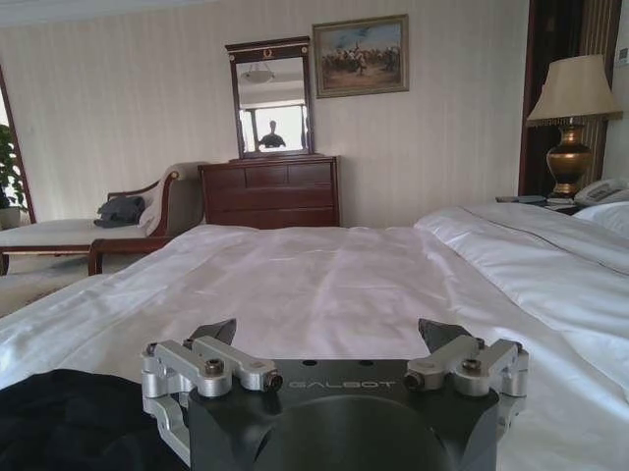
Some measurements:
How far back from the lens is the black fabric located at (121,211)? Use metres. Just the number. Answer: 3.32
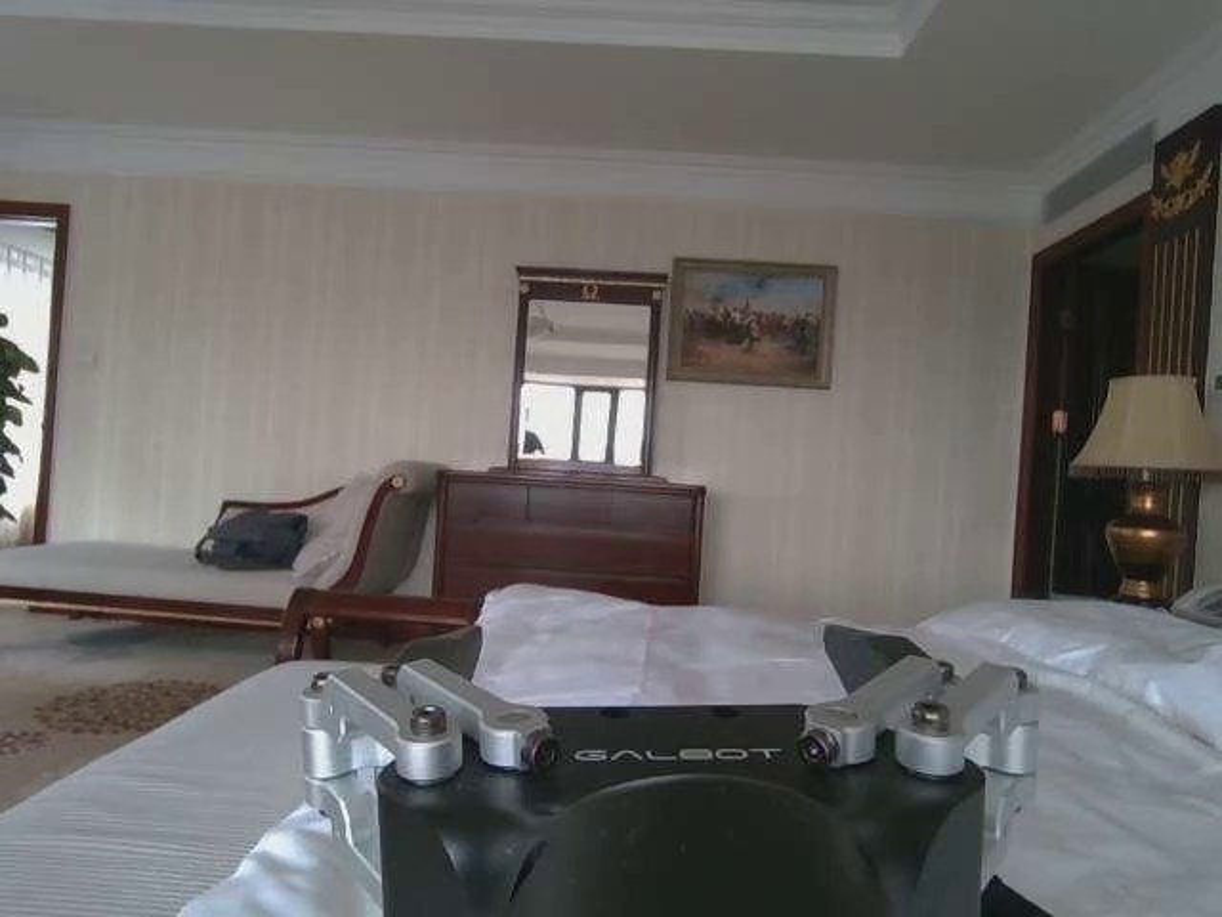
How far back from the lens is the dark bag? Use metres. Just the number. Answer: 3.19
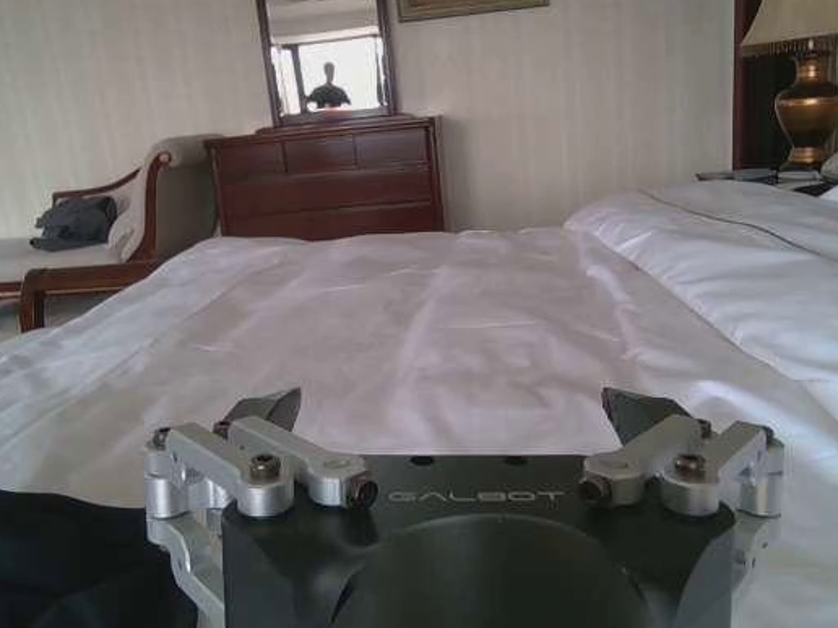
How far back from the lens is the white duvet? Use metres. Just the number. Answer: 0.77
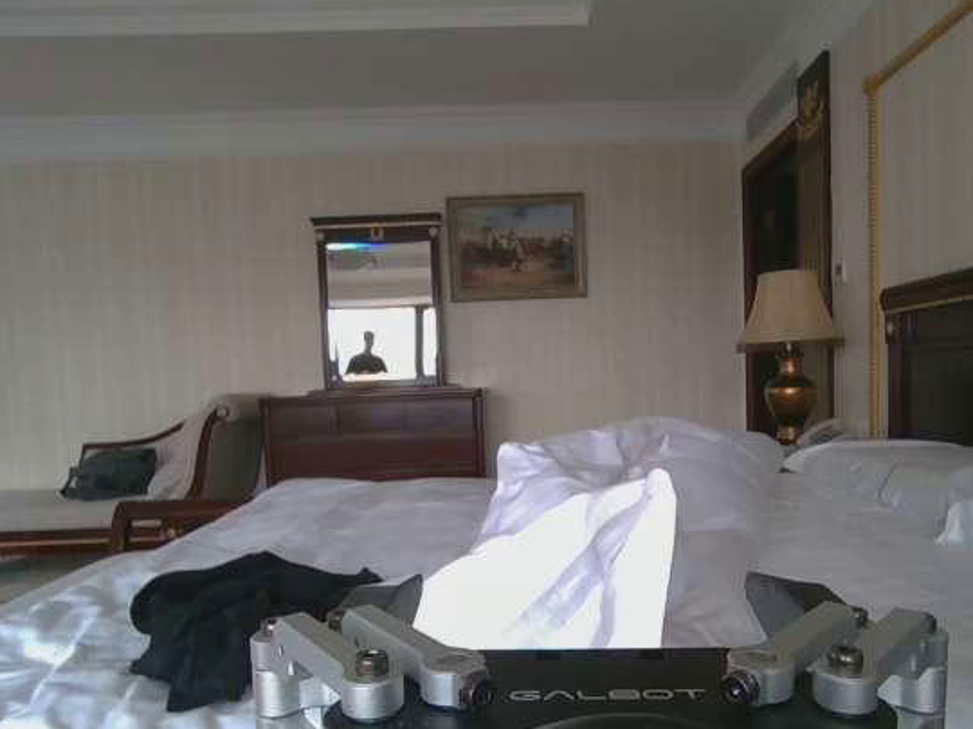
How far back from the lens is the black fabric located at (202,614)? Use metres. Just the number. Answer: 0.81
